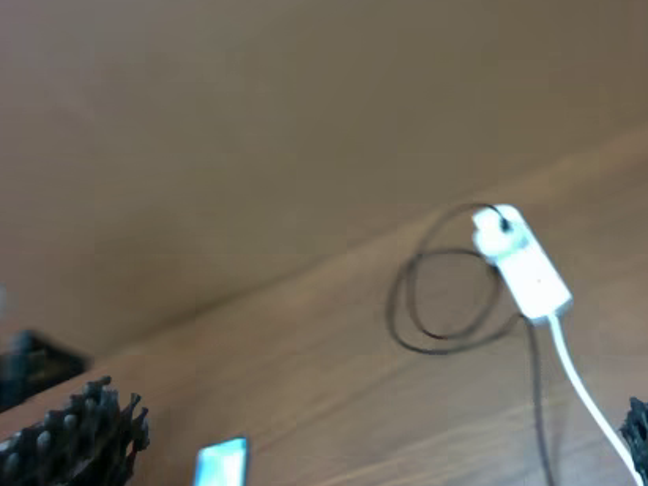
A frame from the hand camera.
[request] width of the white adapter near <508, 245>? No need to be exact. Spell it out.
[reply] Sixty-seven millimetres
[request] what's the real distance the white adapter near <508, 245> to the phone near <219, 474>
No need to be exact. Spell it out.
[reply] Five hundred seven millimetres
